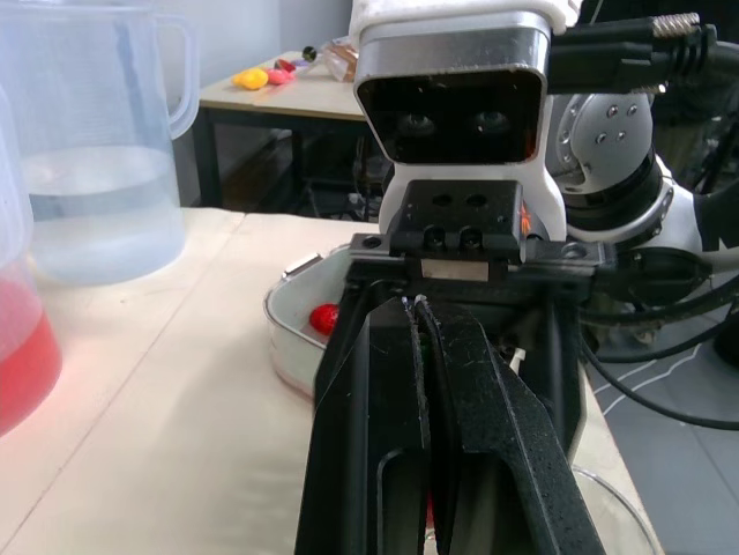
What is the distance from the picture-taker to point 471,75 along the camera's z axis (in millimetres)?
92

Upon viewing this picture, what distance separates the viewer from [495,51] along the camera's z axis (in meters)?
0.088

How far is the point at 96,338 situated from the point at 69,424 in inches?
3.93

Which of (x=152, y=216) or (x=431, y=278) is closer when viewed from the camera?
(x=431, y=278)

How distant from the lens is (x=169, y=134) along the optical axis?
19.93 inches

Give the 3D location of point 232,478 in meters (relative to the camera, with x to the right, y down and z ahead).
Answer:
(-0.093, 0.134, 0.303)

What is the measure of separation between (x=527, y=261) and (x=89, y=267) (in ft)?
1.565

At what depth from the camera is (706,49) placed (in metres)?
0.093

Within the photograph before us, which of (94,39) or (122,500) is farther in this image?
(94,39)

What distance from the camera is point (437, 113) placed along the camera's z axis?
4.16 inches

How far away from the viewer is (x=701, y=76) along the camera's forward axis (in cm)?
9.7

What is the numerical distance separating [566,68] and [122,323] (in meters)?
0.445

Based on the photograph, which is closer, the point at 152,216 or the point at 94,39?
the point at 94,39

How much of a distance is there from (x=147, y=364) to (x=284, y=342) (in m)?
0.146

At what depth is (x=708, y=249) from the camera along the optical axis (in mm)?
265

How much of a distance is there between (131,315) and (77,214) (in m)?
0.112

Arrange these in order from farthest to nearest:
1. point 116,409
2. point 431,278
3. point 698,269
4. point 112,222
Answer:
1. point 112,222
2. point 116,409
3. point 698,269
4. point 431,278

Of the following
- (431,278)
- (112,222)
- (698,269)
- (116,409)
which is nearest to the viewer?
(431,278)

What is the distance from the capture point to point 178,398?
1.179ft

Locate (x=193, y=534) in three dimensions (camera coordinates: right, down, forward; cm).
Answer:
(-10.7, 15.4, 27.0)

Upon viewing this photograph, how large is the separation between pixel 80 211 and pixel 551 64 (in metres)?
0.472

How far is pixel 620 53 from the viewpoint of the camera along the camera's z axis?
9.4 cm

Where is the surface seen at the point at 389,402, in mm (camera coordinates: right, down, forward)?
(3, 17, 62)
